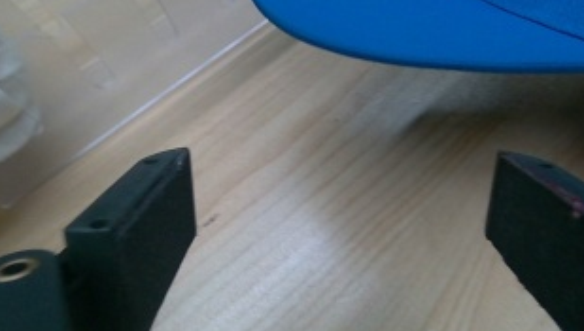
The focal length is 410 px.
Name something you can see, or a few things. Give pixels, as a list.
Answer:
- clear plastic rack (118, 21)

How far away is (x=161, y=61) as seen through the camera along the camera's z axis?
0.702 feet

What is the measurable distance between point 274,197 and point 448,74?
10.8cm

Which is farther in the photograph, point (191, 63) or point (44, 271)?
point (191, 63)

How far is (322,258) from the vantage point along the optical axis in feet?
0.535

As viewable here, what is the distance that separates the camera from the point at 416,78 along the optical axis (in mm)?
206

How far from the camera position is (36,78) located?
0.578ft

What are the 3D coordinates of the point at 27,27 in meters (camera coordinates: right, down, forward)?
(-0.143, -0.075, 0.221)

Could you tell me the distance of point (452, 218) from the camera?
16.3 cm

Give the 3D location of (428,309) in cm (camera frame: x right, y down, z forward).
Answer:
(4.9, 5.1, 14.6)

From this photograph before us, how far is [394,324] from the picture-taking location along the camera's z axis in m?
0.145

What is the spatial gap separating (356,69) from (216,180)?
0.094 meters

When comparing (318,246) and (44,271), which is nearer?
(44,271)

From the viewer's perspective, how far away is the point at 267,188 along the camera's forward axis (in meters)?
0.185

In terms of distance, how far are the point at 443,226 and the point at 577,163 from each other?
0.064m

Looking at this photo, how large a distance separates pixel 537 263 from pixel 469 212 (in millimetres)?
90

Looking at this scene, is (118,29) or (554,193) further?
(118,29)

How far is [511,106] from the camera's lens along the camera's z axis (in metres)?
0.188
